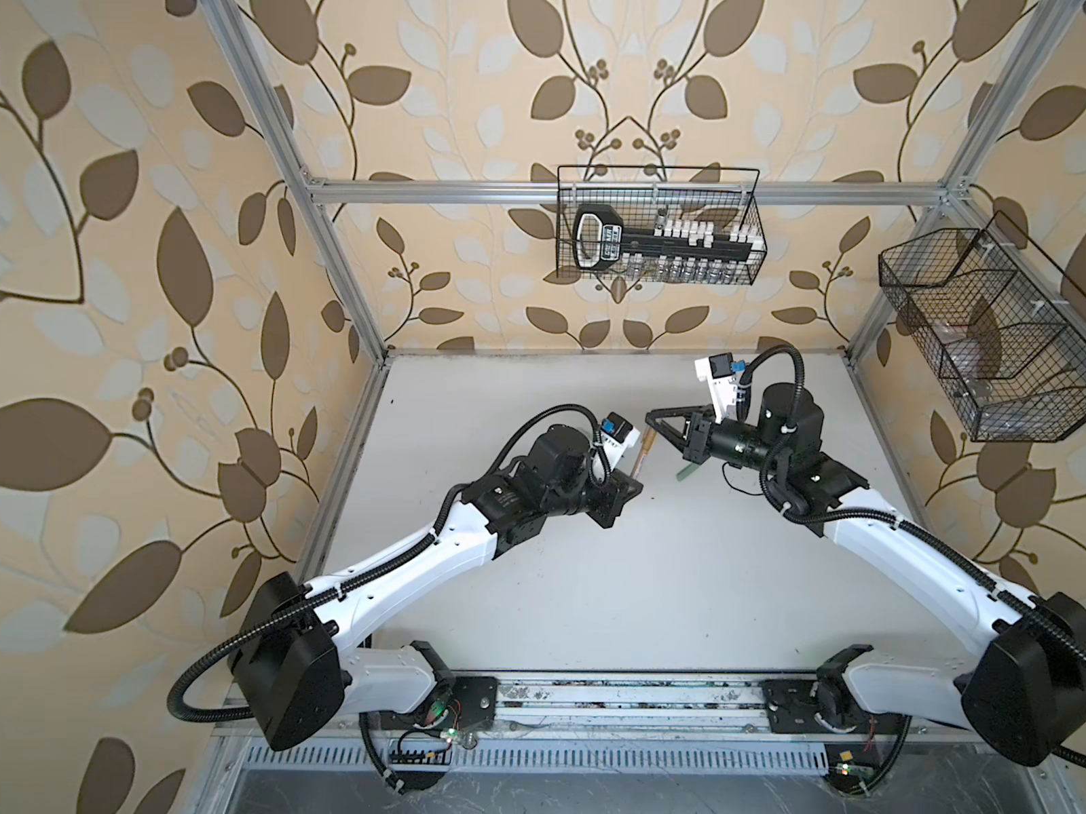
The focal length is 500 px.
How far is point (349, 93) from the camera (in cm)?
82.6
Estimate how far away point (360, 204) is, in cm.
97.3
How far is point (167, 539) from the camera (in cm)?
65.5
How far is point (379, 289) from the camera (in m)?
1.136
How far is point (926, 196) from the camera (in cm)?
92.5
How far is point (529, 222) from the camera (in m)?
0.993
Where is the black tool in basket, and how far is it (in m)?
(601, 243), 0.854 m
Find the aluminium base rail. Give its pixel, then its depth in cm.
(571, 722), 73.8 cm
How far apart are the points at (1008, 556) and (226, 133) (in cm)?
141.2
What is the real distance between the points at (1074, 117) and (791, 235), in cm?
41.8
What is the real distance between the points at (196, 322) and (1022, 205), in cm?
126.1
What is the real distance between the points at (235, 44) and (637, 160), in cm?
64.3
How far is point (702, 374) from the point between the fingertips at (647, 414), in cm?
10.8
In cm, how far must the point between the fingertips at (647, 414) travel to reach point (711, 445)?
11.1
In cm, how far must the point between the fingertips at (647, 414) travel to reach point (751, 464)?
16.5
